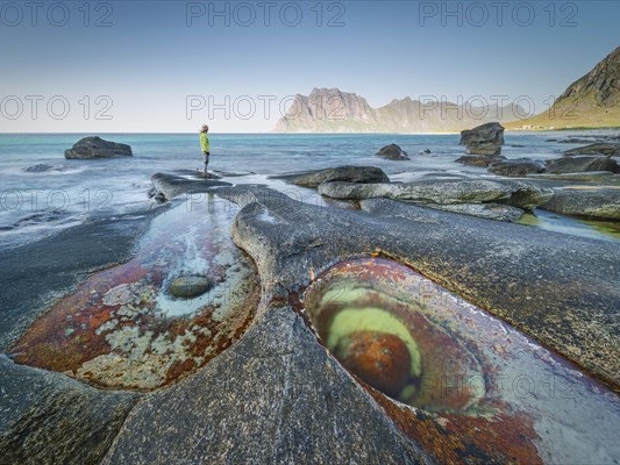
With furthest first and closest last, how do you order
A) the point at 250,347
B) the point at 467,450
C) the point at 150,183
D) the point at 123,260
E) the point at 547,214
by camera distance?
1. the point at 150,183
2. the point at 547,214
3. the point at 123,260
4. the point at 250,347
5. the point at 467,450

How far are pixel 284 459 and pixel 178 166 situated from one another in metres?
25.4

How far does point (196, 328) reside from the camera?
11.4 ft

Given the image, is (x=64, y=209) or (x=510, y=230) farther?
(x=64, y=209)

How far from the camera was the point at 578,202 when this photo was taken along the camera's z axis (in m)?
8.32

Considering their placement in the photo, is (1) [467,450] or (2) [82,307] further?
(2) [82,307]

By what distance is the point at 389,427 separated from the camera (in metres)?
1.91

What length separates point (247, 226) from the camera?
5549mm

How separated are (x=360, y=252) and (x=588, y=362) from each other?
252 cm

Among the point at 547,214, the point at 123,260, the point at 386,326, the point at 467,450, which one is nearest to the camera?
the point at 467,450

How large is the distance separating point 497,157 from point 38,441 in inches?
1143

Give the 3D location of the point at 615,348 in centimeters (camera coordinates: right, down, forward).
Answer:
(268, 101, 272)

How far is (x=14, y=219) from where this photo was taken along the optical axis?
8.07 m

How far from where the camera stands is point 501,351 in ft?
9.08

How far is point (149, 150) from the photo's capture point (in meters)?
46.2

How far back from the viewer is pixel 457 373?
8.50ft

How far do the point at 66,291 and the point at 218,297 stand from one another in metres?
2.12

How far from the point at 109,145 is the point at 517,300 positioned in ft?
126

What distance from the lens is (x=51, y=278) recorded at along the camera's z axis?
171 inches

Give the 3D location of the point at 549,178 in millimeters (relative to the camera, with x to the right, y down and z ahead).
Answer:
(9743, -2207, 12569)

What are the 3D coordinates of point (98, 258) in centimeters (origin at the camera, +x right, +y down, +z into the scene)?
(-367, 45, 507)

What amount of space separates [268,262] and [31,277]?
11.8 ft

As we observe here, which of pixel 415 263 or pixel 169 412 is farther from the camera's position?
pixel 415 263
